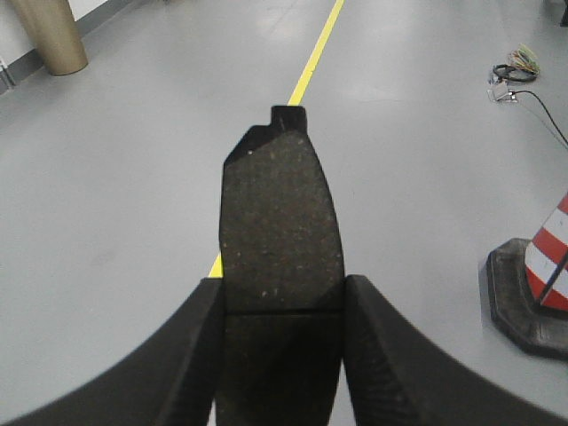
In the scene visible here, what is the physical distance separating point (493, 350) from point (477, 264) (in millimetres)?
282

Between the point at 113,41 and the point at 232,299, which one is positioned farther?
the point at 113,41

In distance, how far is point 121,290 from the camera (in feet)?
4.528

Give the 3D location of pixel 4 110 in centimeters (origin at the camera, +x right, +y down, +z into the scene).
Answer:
(-147.1, -47.3, 233.4)

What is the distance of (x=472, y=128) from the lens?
187.1 centimetres

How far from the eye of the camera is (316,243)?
126 millimetres

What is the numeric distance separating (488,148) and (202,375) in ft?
6.157

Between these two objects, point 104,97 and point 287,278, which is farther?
point 104,97

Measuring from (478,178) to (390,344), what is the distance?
1.700 m

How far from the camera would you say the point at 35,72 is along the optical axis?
2656 millimetres

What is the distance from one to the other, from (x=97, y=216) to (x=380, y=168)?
1094 mm

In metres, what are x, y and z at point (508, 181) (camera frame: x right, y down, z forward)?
(0.821, -0.067, 1.613)

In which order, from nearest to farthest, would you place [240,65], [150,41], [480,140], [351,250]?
[351,250]
[480,140]
[240,65]
[150,41]

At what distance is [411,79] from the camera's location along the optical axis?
221.0 cm

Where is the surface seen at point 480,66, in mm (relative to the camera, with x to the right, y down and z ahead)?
(1005, -683, 2251)

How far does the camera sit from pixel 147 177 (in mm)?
1793

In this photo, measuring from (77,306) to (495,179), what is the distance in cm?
149.1

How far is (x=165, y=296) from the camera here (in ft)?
4.430

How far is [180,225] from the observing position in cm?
156.6

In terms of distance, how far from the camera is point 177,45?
2768 millimetres

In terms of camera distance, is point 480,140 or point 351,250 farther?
point 480,140

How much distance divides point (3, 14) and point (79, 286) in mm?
1816

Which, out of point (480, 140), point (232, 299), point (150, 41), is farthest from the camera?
point (150, 41)
